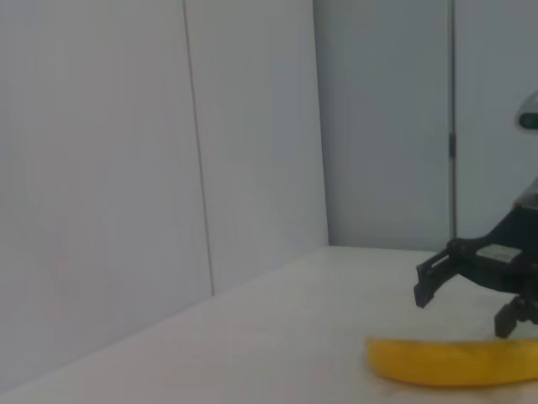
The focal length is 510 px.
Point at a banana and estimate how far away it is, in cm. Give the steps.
Pixel: (450, 362)
Endpoints: (451, 342), (451, 387)
Apparent size = 387 − 342 = 45 px
True size ≈ 3.7 cm
Distance from the camera = focal length × true size / apparent size = 510 × 3.7 / 45 = 41.9 cm
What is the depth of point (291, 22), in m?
0.914
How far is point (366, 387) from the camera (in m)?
0.451
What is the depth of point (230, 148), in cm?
77.6
